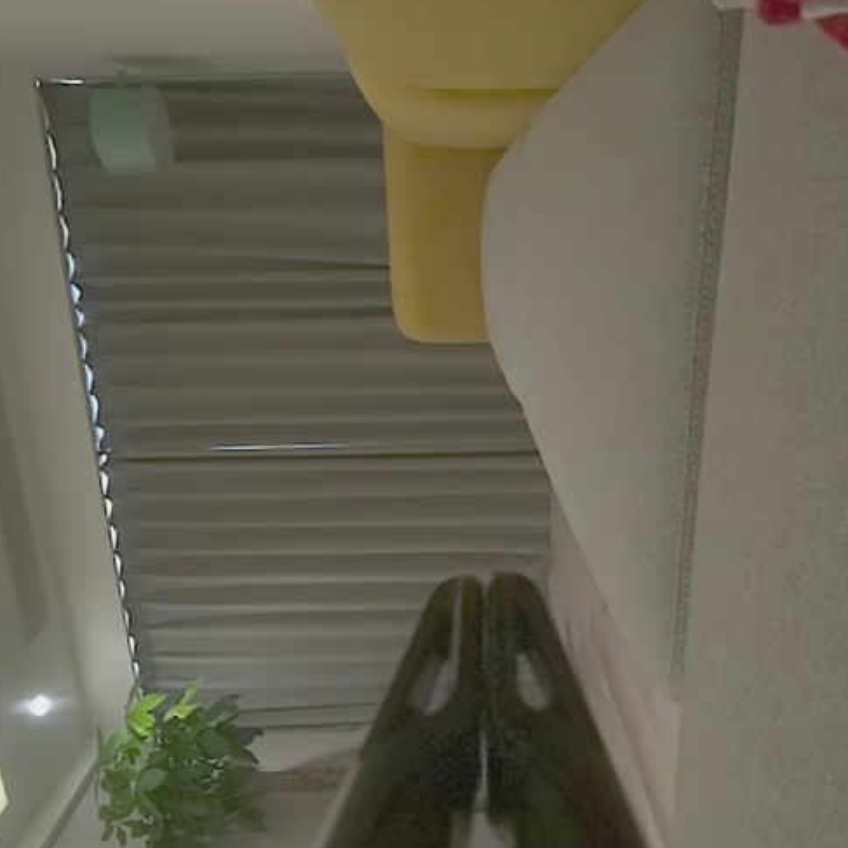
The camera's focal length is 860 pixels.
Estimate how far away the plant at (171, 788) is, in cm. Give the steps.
True span: about 56.6 cm
Edges: (94, 793), (244, 785)
Span in the image = sqrt((244 - 94)^2 + (793 - 785)^2) = 150 px
Depth = focal length * true span / span in the image = 860 * 56.6 / 150 = 324.5 cm
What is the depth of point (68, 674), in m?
3.832
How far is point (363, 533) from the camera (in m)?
3.935
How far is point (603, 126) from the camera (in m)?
0.721
